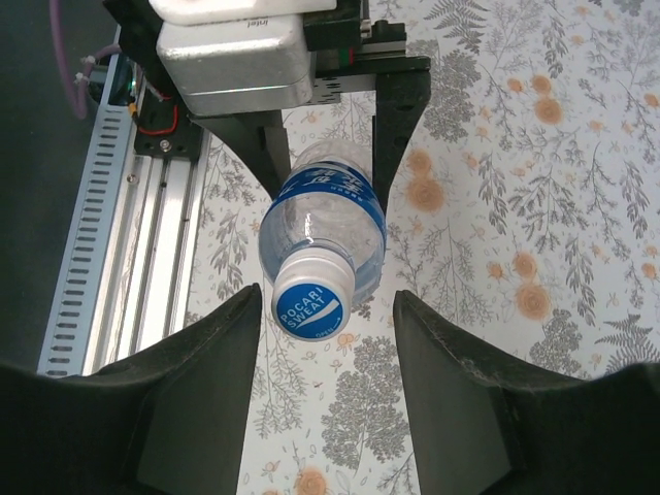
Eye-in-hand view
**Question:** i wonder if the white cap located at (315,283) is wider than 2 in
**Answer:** No

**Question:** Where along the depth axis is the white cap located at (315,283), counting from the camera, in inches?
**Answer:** 5.6

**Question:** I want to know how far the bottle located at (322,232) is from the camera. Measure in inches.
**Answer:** 6.8

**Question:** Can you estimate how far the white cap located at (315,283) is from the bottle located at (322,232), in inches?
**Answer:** 1.4

